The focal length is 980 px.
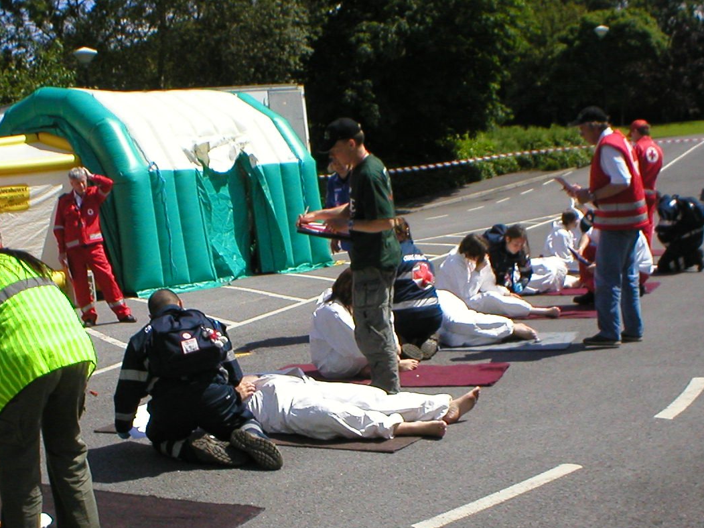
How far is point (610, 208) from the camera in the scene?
391 inches

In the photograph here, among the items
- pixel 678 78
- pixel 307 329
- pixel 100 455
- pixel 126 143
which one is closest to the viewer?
pixel 100 455

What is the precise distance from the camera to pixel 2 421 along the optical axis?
14.4 ft

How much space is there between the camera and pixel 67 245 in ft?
41.7

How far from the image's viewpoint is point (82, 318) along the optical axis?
1268cm

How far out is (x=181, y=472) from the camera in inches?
246

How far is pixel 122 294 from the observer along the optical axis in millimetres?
14643

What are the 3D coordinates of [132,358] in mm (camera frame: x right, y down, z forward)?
(-1399, 604, 6188)

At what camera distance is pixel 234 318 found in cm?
1257

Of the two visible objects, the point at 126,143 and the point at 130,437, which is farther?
the point at 126,143

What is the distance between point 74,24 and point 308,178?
19762 mm

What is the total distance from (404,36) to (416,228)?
39.7 feet

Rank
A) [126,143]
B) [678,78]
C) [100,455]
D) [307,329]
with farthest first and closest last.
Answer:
1. [678,78]
2. [126,143]
3. [307,329]
4. [100,455]

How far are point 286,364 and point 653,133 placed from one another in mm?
61589

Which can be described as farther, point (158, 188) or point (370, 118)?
point (370, 118)

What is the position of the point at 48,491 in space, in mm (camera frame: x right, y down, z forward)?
(-1845, 1382, 5824)

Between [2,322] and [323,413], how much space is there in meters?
2.83

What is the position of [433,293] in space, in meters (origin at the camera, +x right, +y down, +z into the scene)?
(0.80, 0.30, 9.77)

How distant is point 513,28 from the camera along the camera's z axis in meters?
36.8

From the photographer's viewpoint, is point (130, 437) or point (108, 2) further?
point (108, 2)

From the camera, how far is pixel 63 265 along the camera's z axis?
1280 cm

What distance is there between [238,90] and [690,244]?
9.13 meters

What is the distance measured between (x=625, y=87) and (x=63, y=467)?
66.7 m
